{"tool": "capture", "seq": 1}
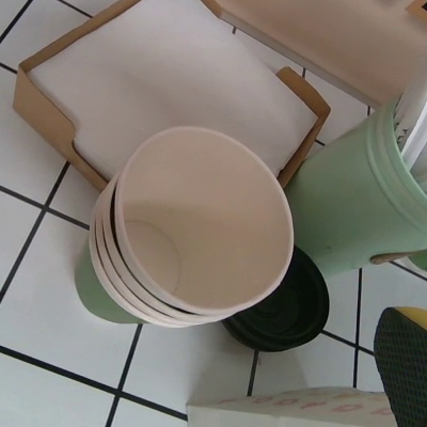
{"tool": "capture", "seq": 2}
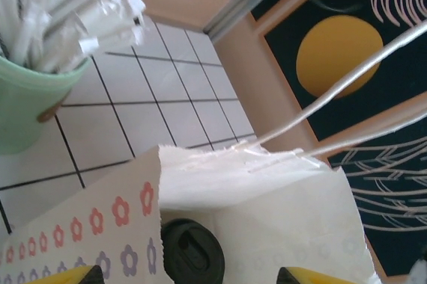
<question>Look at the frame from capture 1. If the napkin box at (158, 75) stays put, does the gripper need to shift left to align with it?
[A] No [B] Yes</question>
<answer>B</answer>
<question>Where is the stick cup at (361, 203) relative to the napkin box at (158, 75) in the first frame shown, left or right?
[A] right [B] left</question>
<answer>A</answer>
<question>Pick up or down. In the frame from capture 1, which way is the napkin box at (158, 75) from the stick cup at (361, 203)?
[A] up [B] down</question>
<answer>A</answer>
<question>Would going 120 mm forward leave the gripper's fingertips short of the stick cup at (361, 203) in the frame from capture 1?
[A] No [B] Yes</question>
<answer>B</answer>
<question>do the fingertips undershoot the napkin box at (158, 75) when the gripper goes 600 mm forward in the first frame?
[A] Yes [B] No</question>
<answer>B</answer>
